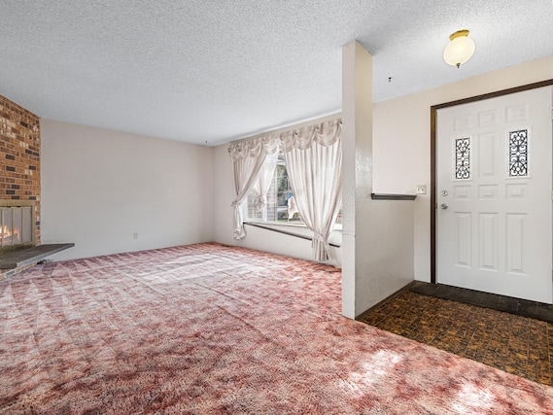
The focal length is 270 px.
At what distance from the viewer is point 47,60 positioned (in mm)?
2445

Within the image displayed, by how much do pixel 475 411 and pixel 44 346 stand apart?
262 centimetres

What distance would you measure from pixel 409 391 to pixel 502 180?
8.09 feet

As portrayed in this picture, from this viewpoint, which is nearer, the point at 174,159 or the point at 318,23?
the point at 318,23

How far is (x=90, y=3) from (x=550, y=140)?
13.1 feet

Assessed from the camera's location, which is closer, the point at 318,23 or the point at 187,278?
the point at 318,23

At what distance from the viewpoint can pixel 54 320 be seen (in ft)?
7.16

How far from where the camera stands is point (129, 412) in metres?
1.24

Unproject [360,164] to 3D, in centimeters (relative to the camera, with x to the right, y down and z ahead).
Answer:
(71, -37, 233)

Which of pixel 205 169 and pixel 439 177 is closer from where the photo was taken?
pixel 439 177

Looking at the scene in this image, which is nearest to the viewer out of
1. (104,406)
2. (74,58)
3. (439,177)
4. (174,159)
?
(104,406)

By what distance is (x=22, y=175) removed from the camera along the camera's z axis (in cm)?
365

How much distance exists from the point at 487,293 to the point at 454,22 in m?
2.62

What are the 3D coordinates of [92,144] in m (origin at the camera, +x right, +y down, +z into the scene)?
(-3.31, -1.13, 4.62)

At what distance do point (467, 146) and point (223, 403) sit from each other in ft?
11.0

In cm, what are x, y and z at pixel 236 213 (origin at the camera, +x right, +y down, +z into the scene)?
(-89, 13, 579)

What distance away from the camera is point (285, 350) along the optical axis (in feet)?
5.94

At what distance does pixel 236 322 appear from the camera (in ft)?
7.25

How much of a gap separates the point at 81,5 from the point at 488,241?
4169 millimetres

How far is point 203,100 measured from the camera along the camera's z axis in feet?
11.6

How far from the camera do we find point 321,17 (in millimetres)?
2008

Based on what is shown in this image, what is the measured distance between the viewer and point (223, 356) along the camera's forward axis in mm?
1724

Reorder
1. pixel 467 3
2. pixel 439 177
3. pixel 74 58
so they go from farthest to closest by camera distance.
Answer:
pixel 439 177, pixel 74 58, pixel 467 3
